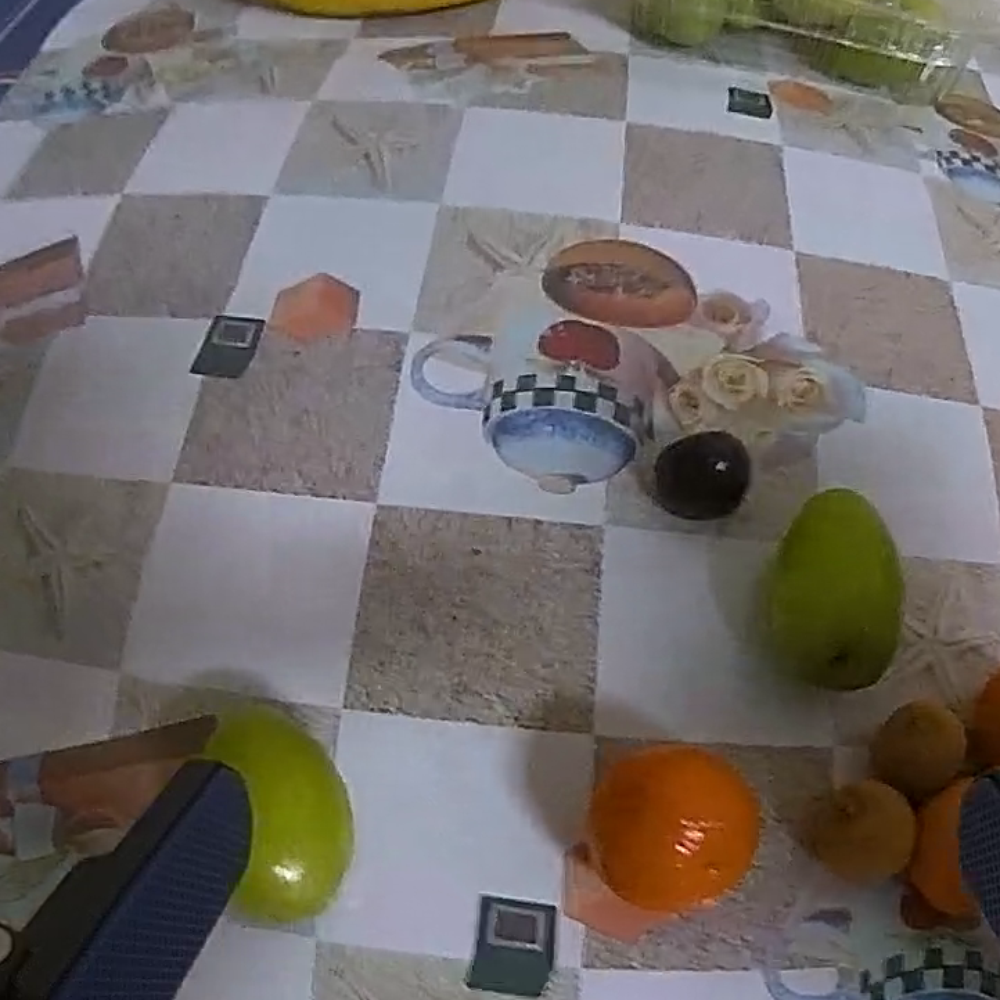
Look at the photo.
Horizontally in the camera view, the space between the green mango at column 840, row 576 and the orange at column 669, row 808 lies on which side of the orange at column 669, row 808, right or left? right
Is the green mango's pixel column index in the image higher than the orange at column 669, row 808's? yes
